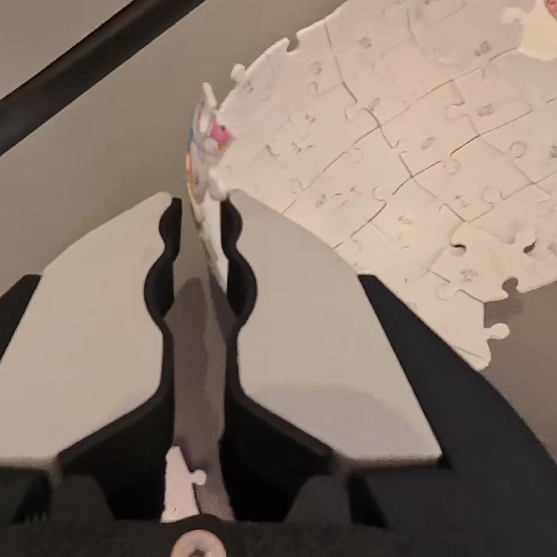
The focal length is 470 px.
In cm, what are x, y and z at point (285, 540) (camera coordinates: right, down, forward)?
(0.0, 2.8, 5.4)

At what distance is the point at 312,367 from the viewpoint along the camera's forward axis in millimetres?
79

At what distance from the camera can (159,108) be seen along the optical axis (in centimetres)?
20.6

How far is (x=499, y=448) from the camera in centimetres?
7.2

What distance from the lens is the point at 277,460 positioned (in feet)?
0.241

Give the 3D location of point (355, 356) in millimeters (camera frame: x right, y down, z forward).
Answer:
(12, 12, 82)

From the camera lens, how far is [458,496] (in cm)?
6.6

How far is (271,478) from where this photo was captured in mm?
78

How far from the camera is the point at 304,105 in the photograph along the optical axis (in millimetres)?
171

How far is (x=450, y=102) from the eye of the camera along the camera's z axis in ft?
0.571

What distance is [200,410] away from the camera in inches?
8.10
